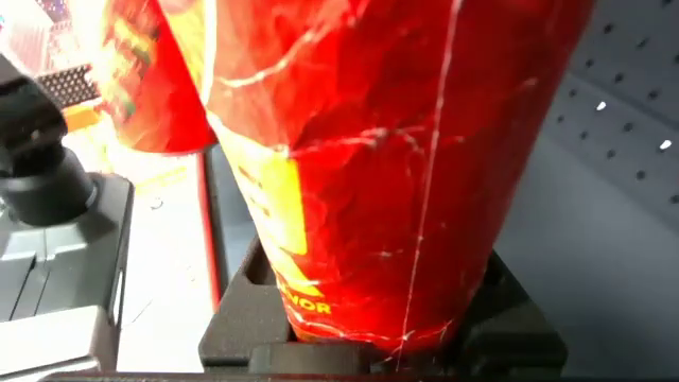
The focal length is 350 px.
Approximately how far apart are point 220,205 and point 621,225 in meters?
0.289

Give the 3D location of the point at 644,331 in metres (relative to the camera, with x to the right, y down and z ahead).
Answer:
(0.170, 0.079, 0.191)

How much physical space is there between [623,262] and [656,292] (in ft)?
0.072

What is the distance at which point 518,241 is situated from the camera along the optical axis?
24.0 cm

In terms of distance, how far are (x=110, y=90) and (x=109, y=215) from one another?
306 mm

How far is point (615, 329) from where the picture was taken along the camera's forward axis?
194 millimetres

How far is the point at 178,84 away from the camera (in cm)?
17.8

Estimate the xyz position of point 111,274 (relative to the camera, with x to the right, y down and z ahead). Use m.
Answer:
(-0.249, 0.093, 0.378)

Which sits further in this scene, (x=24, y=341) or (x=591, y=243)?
(x=24, y=341)

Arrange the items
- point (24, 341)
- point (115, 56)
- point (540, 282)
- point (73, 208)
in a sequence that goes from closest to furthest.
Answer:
point (115, 56), point (540, 282), point (24, 341), point (73, 208)

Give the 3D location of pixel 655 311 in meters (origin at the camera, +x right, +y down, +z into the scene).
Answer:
(0.182, 0.070, 0.198)

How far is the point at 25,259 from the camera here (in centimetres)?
36.6

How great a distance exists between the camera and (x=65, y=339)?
1.045ft

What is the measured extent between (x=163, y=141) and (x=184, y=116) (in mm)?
18

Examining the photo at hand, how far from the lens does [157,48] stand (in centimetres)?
16.6

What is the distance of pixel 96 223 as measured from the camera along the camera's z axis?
1.341 feet

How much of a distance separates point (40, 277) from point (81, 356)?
0.108m

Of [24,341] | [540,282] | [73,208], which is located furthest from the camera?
[73,208]

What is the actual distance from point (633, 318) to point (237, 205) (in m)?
0.265

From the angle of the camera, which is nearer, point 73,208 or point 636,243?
point 636,243

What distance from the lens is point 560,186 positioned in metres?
0.266

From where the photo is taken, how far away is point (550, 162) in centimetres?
28.5

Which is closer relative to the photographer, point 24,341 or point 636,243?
point 636,243
